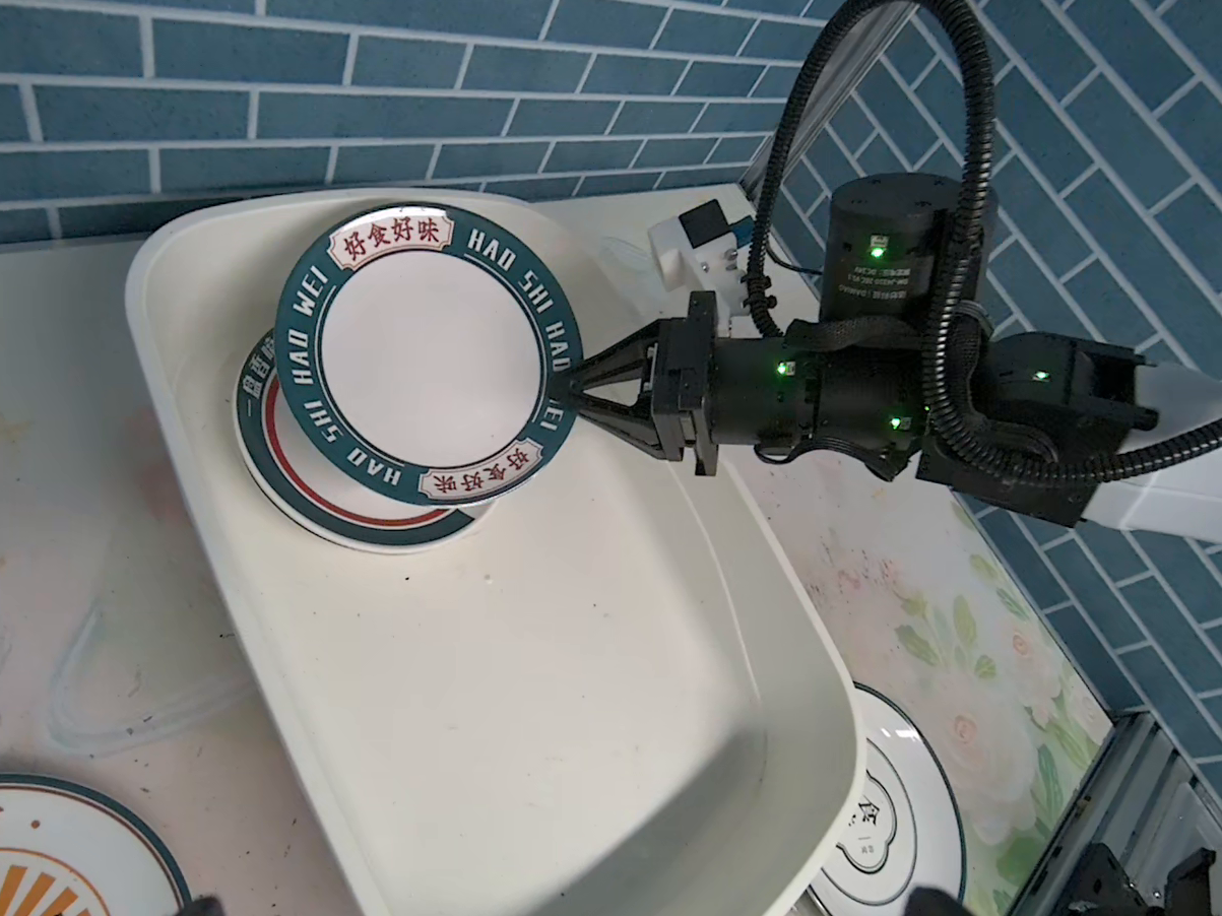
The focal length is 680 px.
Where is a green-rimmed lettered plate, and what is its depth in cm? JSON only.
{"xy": [432, 369], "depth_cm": 40.3}
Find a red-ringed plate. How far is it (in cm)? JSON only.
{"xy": [350, 510], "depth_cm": 42.0}
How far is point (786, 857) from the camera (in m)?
0.390
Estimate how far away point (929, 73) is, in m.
0.725
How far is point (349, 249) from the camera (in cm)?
39.5
